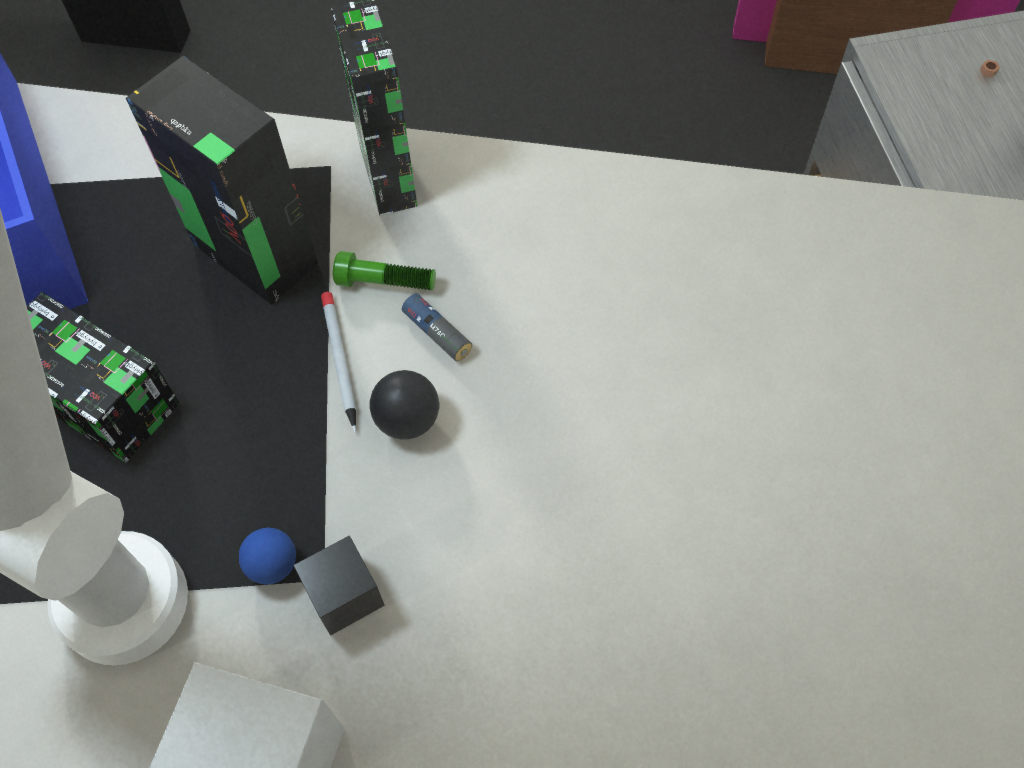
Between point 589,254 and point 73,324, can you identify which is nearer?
point 73,324

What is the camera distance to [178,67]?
831mm

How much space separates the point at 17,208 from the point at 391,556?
50.9 centimetres

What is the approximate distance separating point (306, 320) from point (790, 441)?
430mm

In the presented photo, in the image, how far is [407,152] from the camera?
933 mm

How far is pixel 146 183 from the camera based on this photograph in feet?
3.342

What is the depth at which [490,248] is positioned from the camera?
0.976 meters

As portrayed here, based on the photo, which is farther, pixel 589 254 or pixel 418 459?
pixel 589 254

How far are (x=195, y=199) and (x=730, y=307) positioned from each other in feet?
1.535

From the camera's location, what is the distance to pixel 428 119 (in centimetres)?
224.1

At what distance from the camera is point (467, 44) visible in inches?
92.36

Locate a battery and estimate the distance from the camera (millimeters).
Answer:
[436, 327], 911 millimeters

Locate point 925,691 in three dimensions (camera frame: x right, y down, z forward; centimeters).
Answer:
(30.2, 22.5, 77.6)

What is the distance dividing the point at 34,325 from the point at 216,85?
0.800 ft

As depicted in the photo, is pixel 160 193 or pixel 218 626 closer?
pixel 218 626

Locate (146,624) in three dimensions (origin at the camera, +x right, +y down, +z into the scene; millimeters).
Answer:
(-266, 175, 773)

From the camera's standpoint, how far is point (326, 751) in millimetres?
732

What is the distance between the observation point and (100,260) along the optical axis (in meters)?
0.975

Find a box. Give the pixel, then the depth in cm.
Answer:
(376,104), 87.4 cm
